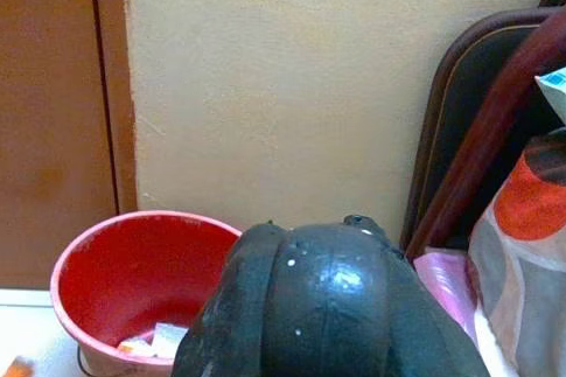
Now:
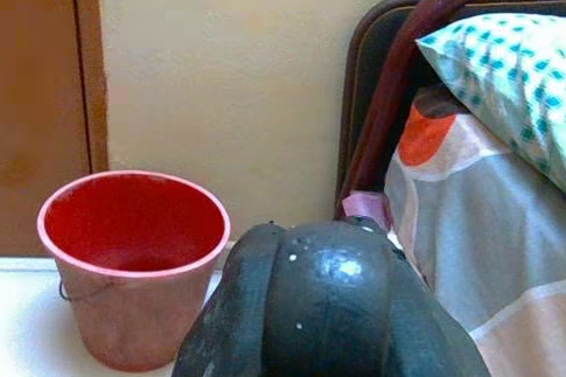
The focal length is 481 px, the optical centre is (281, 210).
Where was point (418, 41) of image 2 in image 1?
[538, 78]
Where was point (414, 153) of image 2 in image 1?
[521, 223]
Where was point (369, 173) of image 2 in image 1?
[449, 226]
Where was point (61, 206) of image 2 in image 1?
[79, 256]
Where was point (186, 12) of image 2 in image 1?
[231, 28]
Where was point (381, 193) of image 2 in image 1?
[463, 253]
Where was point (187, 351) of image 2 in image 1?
on the gripper
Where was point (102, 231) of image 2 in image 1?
[127, 277]
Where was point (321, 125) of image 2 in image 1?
[389, 160]
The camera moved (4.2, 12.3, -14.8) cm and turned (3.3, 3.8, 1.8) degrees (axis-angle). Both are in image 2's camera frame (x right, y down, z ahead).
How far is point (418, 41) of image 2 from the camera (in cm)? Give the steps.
Match in image 1: (538, 78)
Lens distortion: small
Without the rotation = (538, 78) rotated by (-3.3, -3.8, -1.8) degrees = (491, 104)
Parallax in x = 491 − 418 = 73 px
Pixels from centre = 491 − 281 = 210 px
Depth = (focal length × move right − pixels from centre × move ahead) ÷ parallax = (481 × 4.2 − 210 × (-14.8)) ÷ 73 = (2020.2 − (-3108)) ÷ 73 = 5128.2 ÷ 73 = 70.2 cm
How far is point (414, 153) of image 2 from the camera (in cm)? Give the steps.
Match in image 1: (521, 223)
Lens distortion: small
Without the rotation = (521, 223) rotated by (-3.3, -3.8, -1.8) degrees = (484, 243)
Parallax in y = 243 − 153 = 90 px
Pixels from centre = 243 − 210 = 33 px
Depth = (focal length × move down − pixels from centre × move ahead) ÷ parallax = (481 × 12.3 − 33 × (-14.8)) ÷ 90 = (5916.3 − (-488.4)) ÷ 90 = 6404.7 ÷ 90 = 71.2 cm
